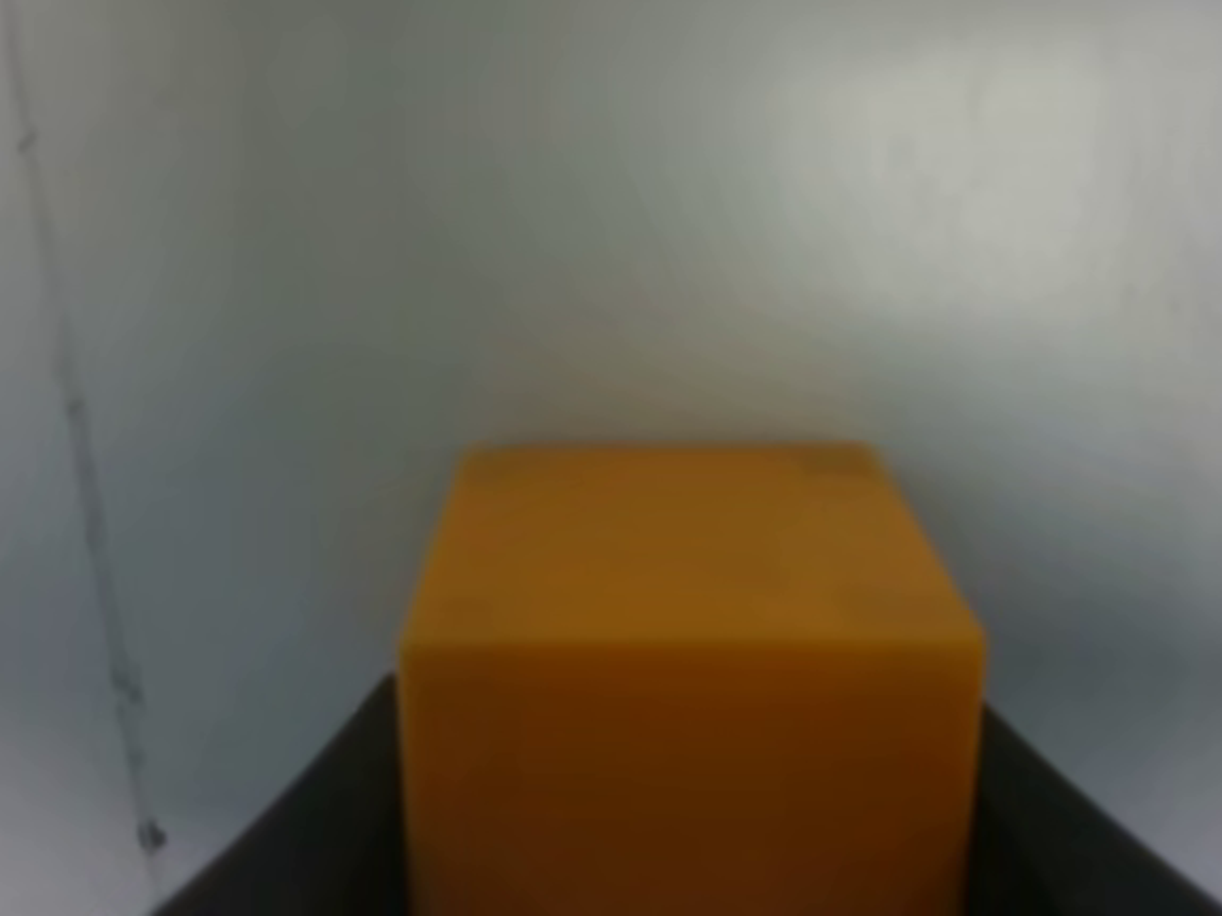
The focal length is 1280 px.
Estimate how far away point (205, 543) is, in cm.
13.3
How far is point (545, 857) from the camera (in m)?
0.09
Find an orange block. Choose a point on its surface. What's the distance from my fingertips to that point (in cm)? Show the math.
Where the fingertips would meet: pixel (676, 728), depth ≈ 12.4 cm
Orange block: pixel (693, 681), depth ≈ 8.9 cm
Forward = object depth − fingertip depth = 8.9 − 12.4 = -3.5 cm
Right of the fingertips ≈ 0.0 cm
Down from the fingertips ≈ -1.2 cm
Total distance = √(forward² + right² + down²) = √((-3.5)² + 0.0² + (-1.2)²) = 3.7 cm
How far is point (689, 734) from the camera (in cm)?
9.0
